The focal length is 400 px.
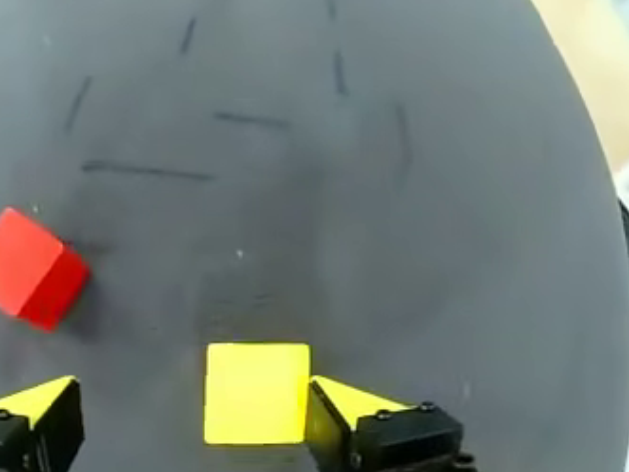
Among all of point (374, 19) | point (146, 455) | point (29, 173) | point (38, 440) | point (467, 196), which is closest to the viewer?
point (38, 440)

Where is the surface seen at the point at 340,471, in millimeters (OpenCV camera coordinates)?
(9, 53, 81)

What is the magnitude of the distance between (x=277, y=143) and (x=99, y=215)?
82 millimetres

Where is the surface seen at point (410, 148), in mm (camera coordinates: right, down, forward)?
(48, -41, 188)

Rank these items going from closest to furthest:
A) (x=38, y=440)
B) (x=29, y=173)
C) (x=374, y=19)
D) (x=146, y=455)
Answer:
(x=38, y=440) < (x=146, y=455) < (x=29, y=173) < (x=374, y=19)

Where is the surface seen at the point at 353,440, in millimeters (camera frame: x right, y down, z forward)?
(10, 42, 76)

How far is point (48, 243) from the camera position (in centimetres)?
10.6

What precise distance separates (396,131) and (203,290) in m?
0.119

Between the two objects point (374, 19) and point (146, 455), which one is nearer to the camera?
point (146, 455)

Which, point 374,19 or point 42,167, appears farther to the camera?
point 374,19

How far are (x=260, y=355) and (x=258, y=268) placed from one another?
0.149 feet

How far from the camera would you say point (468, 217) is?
181 millimetres

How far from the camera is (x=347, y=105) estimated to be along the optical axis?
0.190 m

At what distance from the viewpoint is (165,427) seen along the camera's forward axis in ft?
0.395

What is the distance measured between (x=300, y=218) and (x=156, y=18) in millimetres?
146

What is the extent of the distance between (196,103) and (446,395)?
0.549ft

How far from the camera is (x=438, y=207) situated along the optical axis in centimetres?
17.9

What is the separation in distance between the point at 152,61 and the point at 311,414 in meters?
0.177

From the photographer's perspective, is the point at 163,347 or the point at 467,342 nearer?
the point at 163,347

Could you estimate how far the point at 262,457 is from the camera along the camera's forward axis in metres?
0.125

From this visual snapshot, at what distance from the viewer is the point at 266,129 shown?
175mm

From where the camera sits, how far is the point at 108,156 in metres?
0.154

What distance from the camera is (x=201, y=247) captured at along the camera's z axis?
148 millimetres
